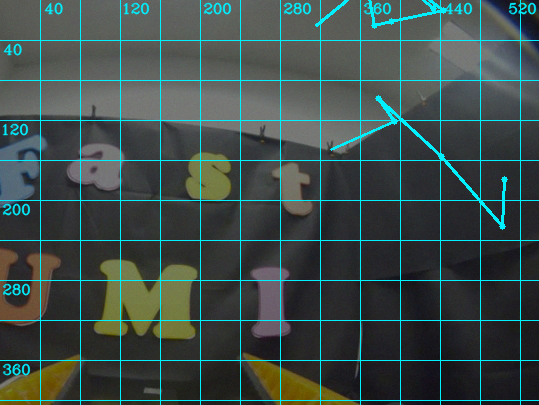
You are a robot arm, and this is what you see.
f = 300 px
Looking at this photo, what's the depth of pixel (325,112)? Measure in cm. 235
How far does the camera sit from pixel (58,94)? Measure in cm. 160
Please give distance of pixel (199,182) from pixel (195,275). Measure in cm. 44
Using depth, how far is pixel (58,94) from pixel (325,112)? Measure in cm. 208
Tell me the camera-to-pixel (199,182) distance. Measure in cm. 121
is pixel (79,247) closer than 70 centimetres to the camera no
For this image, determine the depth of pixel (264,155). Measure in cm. 144
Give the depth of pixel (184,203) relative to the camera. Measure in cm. 114
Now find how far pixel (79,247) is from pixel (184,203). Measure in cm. 46
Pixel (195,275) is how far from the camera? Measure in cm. 102
